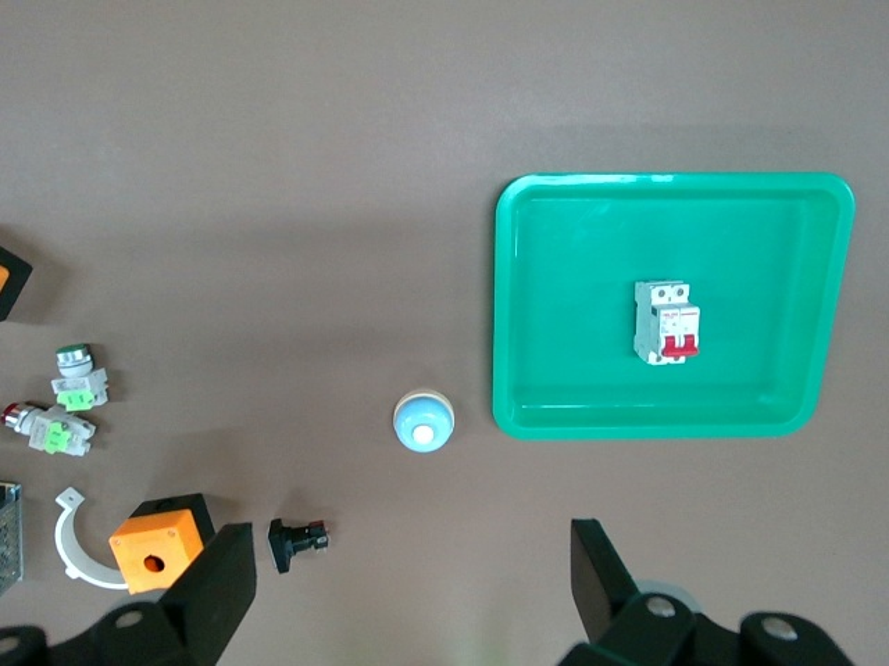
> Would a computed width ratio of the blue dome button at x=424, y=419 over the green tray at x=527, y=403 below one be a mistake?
no
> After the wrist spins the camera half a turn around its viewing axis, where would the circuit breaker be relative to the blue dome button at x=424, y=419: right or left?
left
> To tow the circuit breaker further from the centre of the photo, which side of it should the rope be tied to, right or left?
right
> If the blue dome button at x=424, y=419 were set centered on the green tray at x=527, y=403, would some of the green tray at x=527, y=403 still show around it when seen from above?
yes
